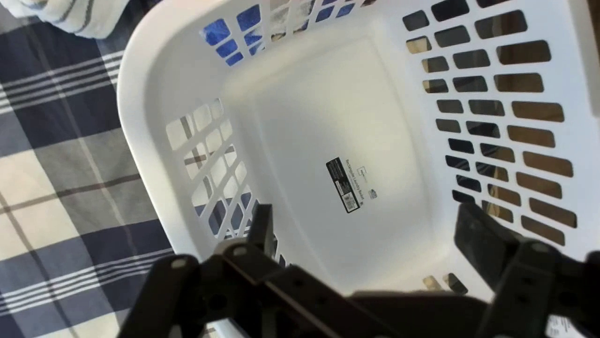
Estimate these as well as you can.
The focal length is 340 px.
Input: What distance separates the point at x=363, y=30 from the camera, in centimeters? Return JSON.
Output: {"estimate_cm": 49.7}
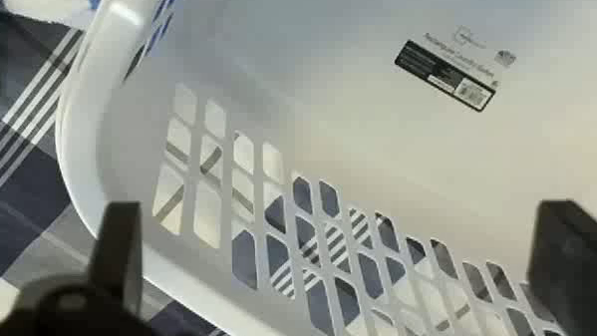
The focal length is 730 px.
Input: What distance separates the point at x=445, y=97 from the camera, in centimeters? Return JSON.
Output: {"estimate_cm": 68.0}
